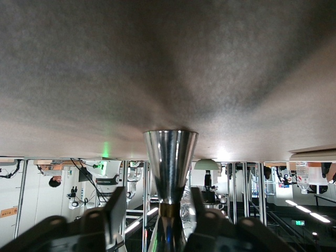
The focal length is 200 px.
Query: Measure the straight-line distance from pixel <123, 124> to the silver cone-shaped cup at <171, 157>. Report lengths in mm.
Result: 41 mm.
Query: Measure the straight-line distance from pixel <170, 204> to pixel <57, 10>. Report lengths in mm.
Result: 129 mm.
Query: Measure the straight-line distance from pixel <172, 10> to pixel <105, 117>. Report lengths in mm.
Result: 73 mm.
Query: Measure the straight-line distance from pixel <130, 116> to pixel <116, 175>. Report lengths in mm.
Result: 1148 mm.
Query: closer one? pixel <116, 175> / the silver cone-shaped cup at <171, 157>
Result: The silver cone-shaped cup at <171, 157>.
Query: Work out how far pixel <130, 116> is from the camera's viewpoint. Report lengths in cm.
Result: 9.2 cm.
